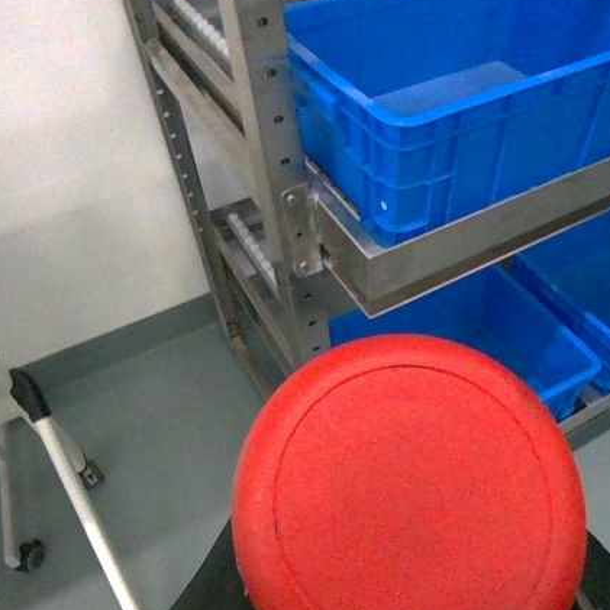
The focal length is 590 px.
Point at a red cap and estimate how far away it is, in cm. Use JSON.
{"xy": [410, 513], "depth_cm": 6.7}
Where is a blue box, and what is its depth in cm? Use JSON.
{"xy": [458, 86], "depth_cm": 86.9}
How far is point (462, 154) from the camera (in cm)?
58.7
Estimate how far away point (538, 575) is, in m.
0.061
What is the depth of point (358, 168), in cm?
63.6
